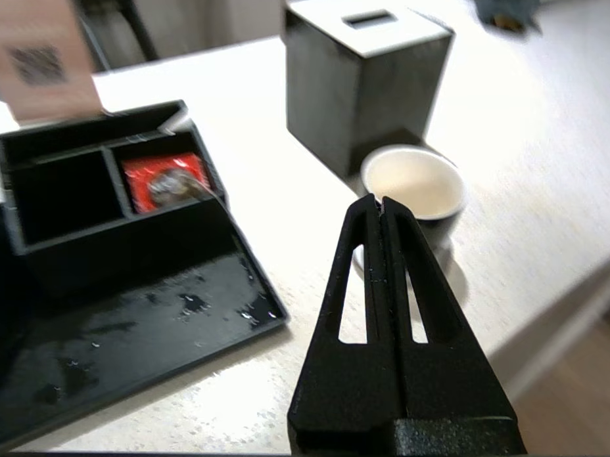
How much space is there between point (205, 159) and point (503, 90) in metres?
0.542

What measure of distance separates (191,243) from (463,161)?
360 millimetres

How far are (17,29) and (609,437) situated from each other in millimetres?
1484

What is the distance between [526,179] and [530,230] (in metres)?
0.098

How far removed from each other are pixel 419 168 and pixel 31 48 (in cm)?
43.2

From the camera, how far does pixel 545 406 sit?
111.6 centimetres

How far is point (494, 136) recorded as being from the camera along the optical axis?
1.950 feet

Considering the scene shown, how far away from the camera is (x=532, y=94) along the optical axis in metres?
0.694

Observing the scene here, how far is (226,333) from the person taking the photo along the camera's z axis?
0.358 meters

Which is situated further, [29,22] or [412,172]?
[29,22]

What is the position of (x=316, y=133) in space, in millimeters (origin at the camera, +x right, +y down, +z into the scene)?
(15, -112, 506)

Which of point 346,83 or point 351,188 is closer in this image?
point 346,83

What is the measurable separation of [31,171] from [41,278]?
0.093 metres

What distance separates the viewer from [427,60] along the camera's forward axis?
44.3cm

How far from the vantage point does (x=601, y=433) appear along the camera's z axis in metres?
1.069

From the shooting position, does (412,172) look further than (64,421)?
Yes

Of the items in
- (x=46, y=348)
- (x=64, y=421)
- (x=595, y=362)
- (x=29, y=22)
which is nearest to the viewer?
(x=64, y=421)

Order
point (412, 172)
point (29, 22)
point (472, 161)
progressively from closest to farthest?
1. point (412, 172)
2. point (29, 22)
3. point (472, 161)

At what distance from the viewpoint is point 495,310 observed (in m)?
0.386

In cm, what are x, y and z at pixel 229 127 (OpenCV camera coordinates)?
(-9.5, -13.1, 56.1)

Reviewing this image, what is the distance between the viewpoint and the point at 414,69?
44.2cm

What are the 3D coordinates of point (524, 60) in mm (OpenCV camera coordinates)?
(421, -322, 780)

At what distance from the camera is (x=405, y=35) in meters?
0.428
